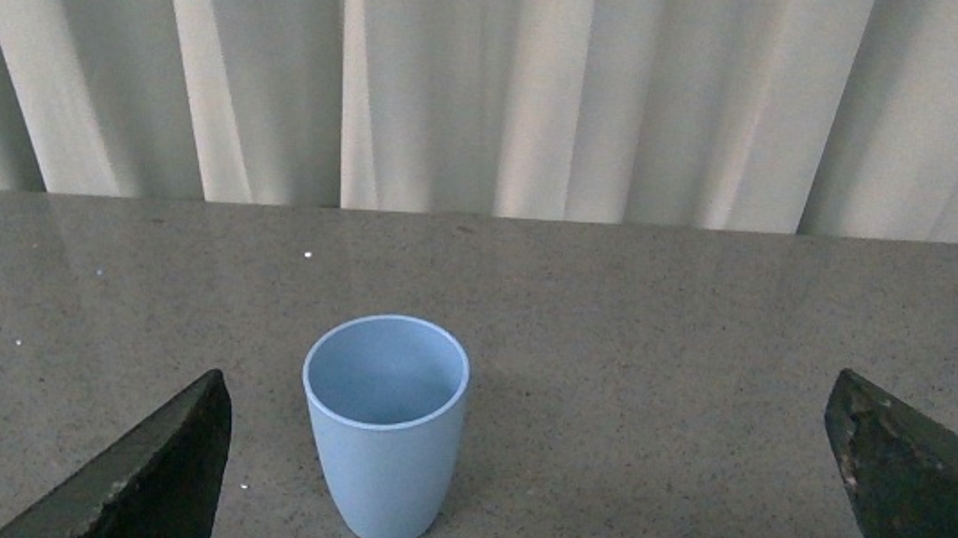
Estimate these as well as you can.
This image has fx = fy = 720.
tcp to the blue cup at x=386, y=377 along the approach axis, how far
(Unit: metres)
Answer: The blue cup at x=386, y=377 is 0.229 m ahead.
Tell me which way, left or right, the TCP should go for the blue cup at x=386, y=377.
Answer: Left, that's it.
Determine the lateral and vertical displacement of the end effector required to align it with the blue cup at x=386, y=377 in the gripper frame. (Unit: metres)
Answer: Move 0.046 m left and 0.191 m down.
